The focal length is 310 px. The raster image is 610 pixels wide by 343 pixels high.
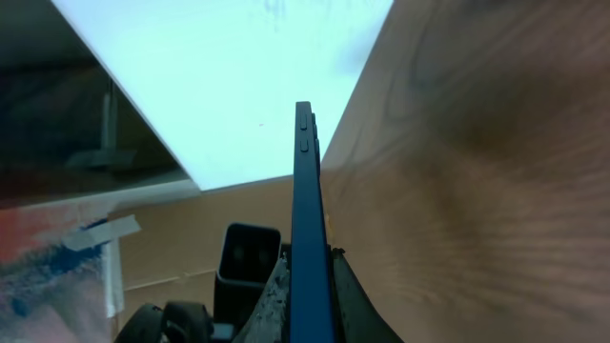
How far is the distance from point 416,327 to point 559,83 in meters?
0.384

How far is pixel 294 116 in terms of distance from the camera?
23.23 inches

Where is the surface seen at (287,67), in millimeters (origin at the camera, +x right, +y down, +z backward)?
(-21, -149, -449)

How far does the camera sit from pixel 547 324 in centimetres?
23.4

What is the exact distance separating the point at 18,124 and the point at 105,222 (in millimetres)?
377

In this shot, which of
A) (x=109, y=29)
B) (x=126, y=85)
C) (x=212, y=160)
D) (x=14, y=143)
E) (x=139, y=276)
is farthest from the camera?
(x=14, y=143)

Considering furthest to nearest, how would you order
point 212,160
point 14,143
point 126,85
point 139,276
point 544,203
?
point 14,143 > point 139,276 > point 212,160 > point 126,85 > point 544,203

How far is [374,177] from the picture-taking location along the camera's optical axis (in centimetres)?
52.1

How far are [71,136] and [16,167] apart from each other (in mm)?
147

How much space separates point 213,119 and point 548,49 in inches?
18.47

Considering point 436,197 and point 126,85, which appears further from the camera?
point 126,85

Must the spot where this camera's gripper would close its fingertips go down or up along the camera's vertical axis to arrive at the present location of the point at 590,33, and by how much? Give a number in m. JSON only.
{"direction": "up", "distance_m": 0.113}

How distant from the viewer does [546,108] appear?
20.7cm

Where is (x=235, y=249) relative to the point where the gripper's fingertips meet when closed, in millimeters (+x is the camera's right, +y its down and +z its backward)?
(-47, 21, -124)

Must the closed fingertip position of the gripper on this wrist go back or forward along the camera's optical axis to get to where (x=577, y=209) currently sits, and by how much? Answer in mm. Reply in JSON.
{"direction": "forward", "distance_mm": 103}

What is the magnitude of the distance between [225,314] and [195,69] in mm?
327

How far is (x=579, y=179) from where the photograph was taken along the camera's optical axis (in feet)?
0.635

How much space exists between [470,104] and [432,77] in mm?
61

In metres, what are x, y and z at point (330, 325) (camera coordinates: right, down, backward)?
(0.006, 0.032, -0.063)

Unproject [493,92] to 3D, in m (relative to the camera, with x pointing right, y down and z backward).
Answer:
(0.154, -0.062, -0.248)

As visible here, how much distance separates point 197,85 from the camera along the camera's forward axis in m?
0.449

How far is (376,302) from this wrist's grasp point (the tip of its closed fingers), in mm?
581

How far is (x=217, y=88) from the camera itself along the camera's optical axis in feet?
1.516

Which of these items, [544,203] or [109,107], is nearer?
[544,203]

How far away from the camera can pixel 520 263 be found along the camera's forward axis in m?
0.249

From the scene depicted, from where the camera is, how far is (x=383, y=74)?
0.426m

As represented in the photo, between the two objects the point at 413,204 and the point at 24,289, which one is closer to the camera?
the point at 413,204
